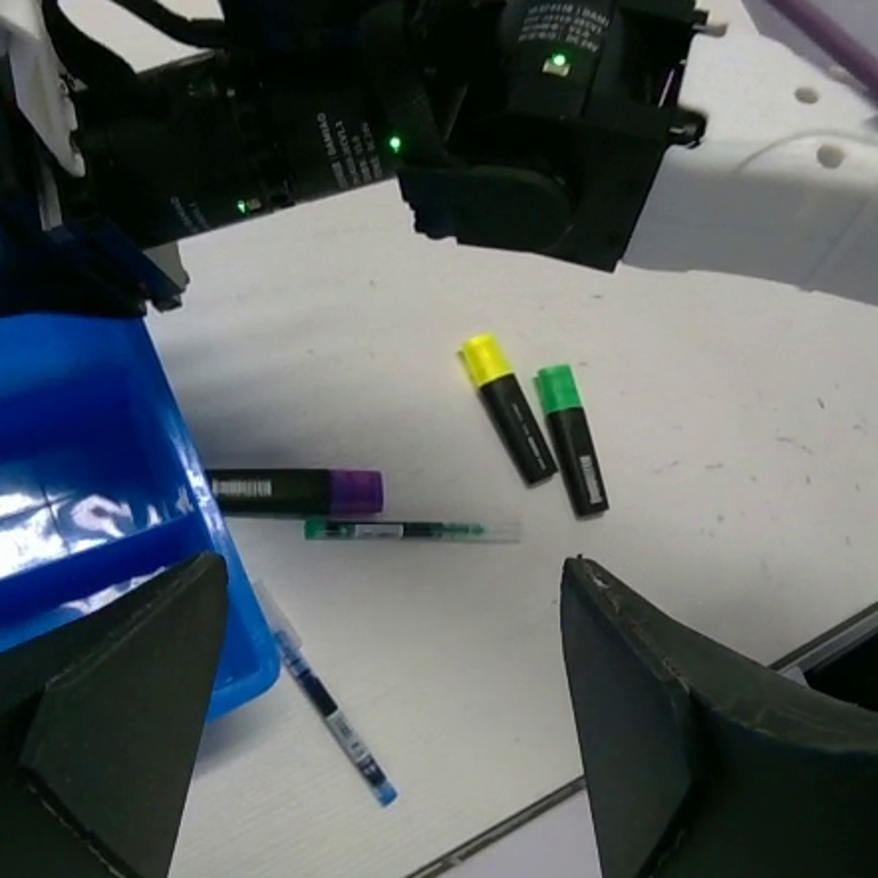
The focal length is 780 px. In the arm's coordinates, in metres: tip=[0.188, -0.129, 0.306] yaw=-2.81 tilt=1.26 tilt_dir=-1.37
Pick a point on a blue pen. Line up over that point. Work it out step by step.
Blue pen: pixel (330, 704)
Where the gripper would land: (200, 696)
Gap right in the image ≈ 0.069 m
Gap up in the image ≈ -0.003 m
Image right, in the arm's axes = (cos(yaw), sin(yaw)) = (cos(-2.81), sin(-2.81)) = (-0.946, -0.326)
Image up, in the arm's axes = (-sin(yaw), cos(yaw)) = (0.326, -0.946)
Move = gap right × image right + gap up × image up = 0.069 × (-0.946, -0.326) + (-0.003) × (0.326, -0.946) = (-0.066, -0.020) m
Target = tip + move = (0.188, -0.129) + (-0.066, -0.020) = (0.122, -0.149) m
Length of the move = √((-0.066)² + (-0.020)²) = 0.069 m
Already lined up (within 0.02 m)? 0.069 ≥ 0.02, so no
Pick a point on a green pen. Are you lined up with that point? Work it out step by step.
Green pen: pixel (404, 529)
Where the gripper would land: (200, 696)
Gap right in the image ≈ 0.110 m
Gap up in the image ≈ 0.102 m
Image right, in the arm's axes = (cos(yaw), sin(yaw)) = (cos(-2.81), sin(-2.81)) = (-0.946, -0.326)
Image up, in the arm's axes = (-sin(yaw), cos(yaw)) = (0.326, -0.946)
Move = gap right × image right + gap up × image up = 0.110 × (-0.946, -0.326) + 0.102 × (0.326, -0.946) = (-0.071, -0.132) m
Target = tip + move = (0.188, -0.129) + (-0.071, -0.132) = (0.117, -0.261) m
Length of the move = √((-0.071)² + (-0.132)²) = 0.150 m
Lined up (within 0.02 m)? 0.150 ≥ 0.02, so no
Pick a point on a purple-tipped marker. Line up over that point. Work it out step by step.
Purple-tipped marker: pixel (296, 491)
Where the gripper would land: (200, 696)
Gap right in the image ≈ 0.042 m
Gap up in the image ≈ 0.115 m
Image right, in the arm's axes = (cos(yaw), sin(yaw)) = (cos(-2.81), sin(-2.81)) = (-0.946, -0.326)
Image up, in the arm's axes = (-sin(yaw), cos(yaw)) = (0.326, -0.946)
Move = gap right × image right + gap up × image up = 0.042 × (-0.946, -0.326) + 0.115 × (0.326, -0.946) = (-0.002, -0.122) m
Target = tip + move = (0.188, -0.129) + (-0.002, -0.122) = (0.186, -0.251) m
Length of the move = √((-0.002)² + (-0.122)²) = 0.122 m
Already lined up (within 0.02 m)? 0.122 ≥ 0.02, so no
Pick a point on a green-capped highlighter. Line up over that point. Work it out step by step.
Green-capped highlighter: pixel (573, 436)
Where the gripper would land: (200, 696)
Gap right in the image ≈ 0.227 m
Gap up in the image ≈ 0.176 m
Image right, in the arm's axes = (cos(yaw), sin(yaw)) = (cos(-2.81), sin(-2.81)) = (-0.946, -0.326)
Image up, in the arm's axes = (-sin(yaw), cos(yaw)) = (0.326, -0.946)
Move = gap right × image right + gap up × image up = 0.227 × (-0.946, -0.326) + 0.176 × (0.326, -0.946) = (-0.157, -0.240) m
Target = tip + move = (0.188, -0.129) + (-0.157, -0.240) = (0.031, -0.369) m
Length of the move = √((-0.157)² + (-0.240)²) = 0.287 m
Already lined up (within 0.02 m)? 0.287 ≥ 0.02, so no
